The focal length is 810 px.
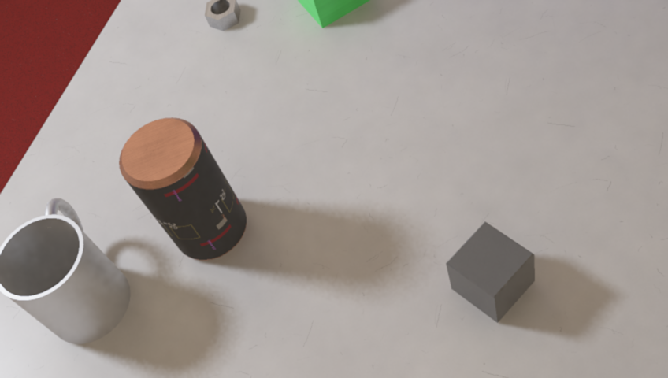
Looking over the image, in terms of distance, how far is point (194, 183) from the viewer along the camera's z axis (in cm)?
61.4

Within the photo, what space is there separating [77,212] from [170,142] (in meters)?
0.192

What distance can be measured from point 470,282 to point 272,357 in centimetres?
16.7

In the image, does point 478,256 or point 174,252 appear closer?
point 478,256

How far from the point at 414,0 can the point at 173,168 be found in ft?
1.109

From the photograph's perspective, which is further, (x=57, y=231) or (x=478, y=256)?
(x=57, y=231)

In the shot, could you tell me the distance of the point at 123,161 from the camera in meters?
0.615

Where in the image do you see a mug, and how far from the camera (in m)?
(48,261), 0.688 m

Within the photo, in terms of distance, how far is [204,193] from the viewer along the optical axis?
2.061 ft

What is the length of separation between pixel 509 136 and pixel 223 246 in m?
0.262

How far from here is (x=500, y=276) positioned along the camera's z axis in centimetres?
58.1

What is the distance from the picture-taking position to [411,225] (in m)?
0.672

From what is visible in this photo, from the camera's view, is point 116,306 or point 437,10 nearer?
point 116,306

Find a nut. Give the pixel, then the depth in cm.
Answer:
(224, 17), 83.5 cm

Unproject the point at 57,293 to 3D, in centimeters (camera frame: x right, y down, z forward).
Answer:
(-20.8, 7.9, 61.3)

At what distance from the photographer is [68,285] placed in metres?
0.615

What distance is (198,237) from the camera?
661mm

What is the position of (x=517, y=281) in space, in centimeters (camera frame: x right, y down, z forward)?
(13.3, 6.7, 59.1)

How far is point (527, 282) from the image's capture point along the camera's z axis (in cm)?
60.9
